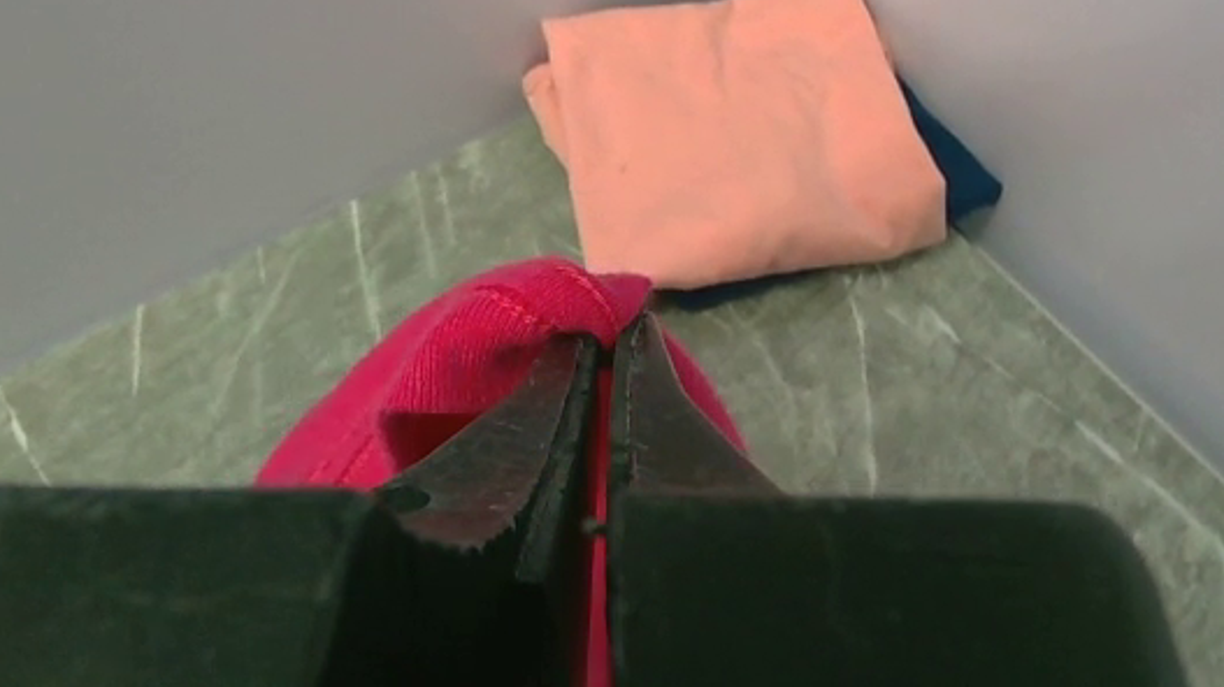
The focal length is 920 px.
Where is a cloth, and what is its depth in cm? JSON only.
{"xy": [735, 140], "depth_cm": 58.3}
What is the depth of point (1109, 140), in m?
0.507
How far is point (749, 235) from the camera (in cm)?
54.3
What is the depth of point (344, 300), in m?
0.586
